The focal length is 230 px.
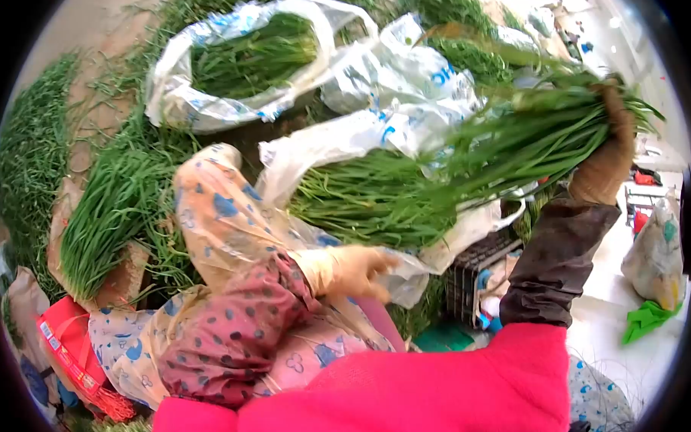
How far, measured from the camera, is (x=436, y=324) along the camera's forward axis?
105.0 centimetres

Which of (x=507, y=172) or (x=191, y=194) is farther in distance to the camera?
(x=191, y=194)

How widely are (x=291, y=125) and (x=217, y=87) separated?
0.322 metres

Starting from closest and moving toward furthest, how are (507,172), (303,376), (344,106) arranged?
(507,172), (303,376), (344,106)

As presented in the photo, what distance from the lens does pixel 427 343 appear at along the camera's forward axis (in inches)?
37.86

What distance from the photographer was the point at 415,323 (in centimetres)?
102.0

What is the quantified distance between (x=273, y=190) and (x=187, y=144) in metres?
0.432

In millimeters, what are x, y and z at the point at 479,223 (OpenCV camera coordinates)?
(316, 17, 485)

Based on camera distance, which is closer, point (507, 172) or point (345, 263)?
point (507, 172)

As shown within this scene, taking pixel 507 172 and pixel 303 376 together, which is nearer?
pixel 507 172

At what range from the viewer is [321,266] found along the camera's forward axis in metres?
0.251

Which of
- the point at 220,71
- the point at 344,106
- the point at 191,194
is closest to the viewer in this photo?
the point at 191,194

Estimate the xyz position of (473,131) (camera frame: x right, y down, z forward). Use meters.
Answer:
(0.141, -0.093, 0.217)

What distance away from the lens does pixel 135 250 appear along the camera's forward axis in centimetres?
38.7

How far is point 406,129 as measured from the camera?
0.491 m

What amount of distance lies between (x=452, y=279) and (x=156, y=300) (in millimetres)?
1145

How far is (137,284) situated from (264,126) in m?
0.659

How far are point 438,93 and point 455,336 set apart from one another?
101.4 centimetres

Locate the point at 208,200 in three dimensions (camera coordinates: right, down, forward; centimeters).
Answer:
(-19.1, -2.3, 28.5)

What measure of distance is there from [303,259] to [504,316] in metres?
0.278

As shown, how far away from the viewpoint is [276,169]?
0.344 m

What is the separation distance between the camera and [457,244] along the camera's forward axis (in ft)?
1.699

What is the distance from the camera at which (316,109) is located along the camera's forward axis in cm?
78.3
